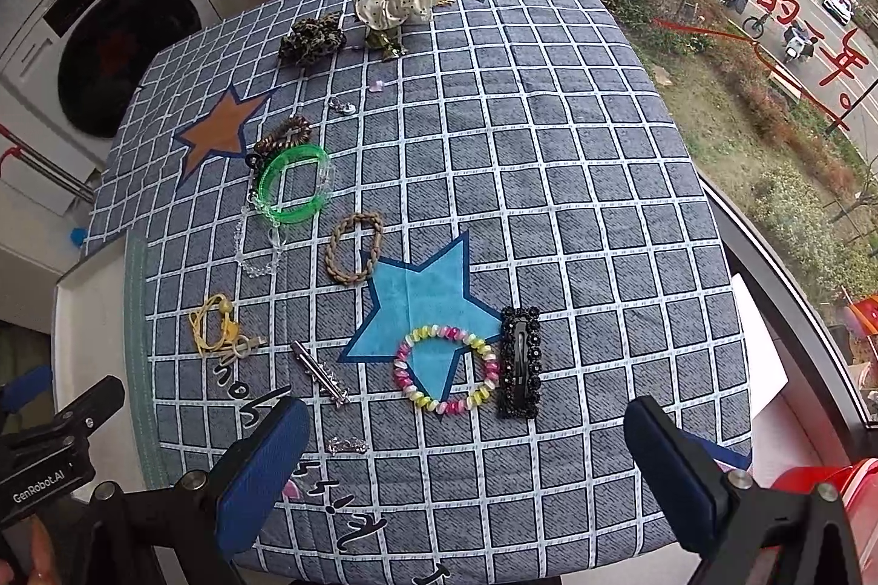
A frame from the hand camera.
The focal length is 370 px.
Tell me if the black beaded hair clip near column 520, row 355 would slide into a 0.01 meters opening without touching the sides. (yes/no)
No

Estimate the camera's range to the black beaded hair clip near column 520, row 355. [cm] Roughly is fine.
26 centimeters

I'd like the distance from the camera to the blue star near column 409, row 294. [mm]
281 millimeters

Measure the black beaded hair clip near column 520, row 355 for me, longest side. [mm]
79 millimeters

